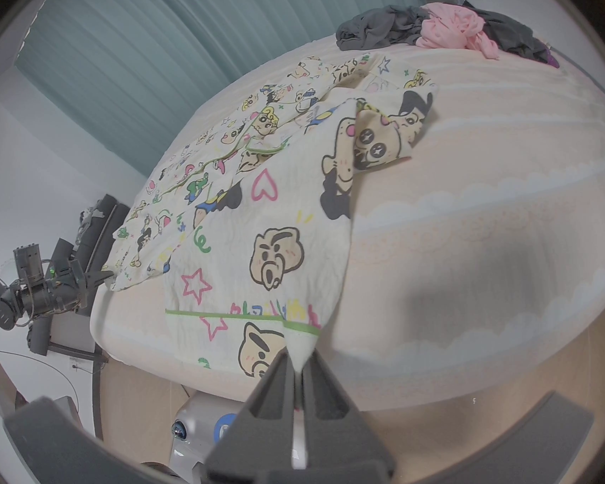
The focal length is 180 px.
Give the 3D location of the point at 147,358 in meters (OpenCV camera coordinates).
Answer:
(-0.170, 0.126, 0.138)

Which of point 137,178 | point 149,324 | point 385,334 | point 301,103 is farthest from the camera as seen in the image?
point 137,178

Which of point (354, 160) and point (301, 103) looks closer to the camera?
point (354, 160)

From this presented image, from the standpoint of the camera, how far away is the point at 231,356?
98 mm

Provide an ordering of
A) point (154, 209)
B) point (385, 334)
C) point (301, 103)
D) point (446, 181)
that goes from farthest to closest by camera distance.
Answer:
point (154, 209)
point (301, 103)
point (446, 181)
point (385, 334)

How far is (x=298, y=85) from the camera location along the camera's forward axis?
0.262 m

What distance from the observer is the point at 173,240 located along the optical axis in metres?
0.184

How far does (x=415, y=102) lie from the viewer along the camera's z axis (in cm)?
11.1

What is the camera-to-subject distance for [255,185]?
11.9cm

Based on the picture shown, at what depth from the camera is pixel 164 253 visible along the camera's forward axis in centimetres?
17.4

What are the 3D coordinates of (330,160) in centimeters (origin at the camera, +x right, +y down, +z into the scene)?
(1.7, -4.8, 10.4)

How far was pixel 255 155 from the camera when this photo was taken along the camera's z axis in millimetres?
188

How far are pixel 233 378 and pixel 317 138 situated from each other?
6.44 inches

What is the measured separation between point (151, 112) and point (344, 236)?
7.087ft

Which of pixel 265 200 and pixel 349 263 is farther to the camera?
pixel 265 200

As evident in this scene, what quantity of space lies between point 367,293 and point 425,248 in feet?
0.127

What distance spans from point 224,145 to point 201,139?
0.703 feet

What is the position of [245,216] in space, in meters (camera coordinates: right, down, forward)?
(-0.038, -0.017, 0.119)

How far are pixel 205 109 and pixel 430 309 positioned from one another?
1156mm

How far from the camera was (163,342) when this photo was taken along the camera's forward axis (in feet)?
0.427

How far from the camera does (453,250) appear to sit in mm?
79

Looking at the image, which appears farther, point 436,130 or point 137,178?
point 137,178

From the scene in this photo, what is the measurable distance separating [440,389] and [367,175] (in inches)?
5.23
